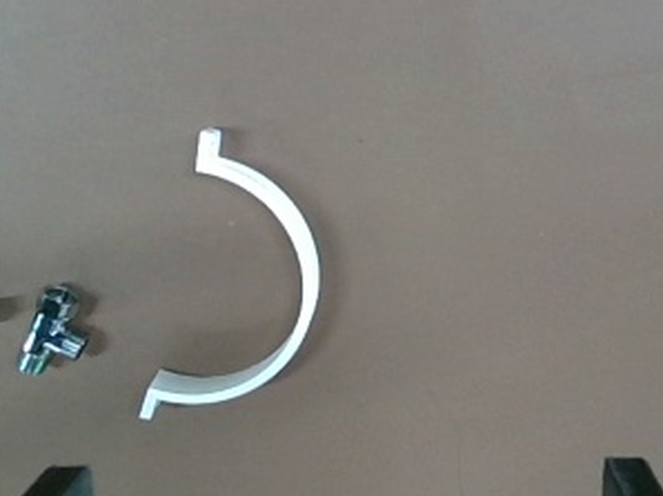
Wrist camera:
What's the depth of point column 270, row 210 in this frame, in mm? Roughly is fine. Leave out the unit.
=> 559
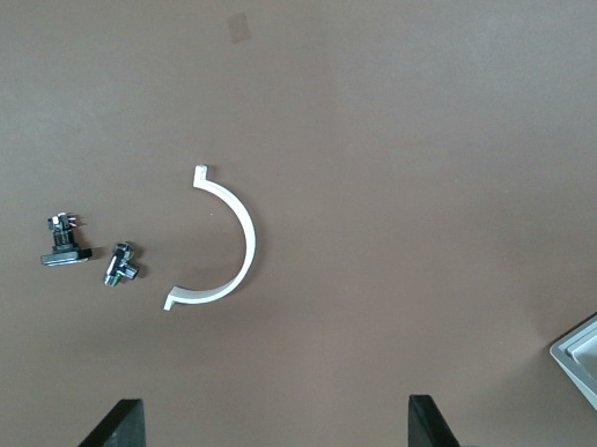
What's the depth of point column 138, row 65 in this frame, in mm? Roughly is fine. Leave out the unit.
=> 540
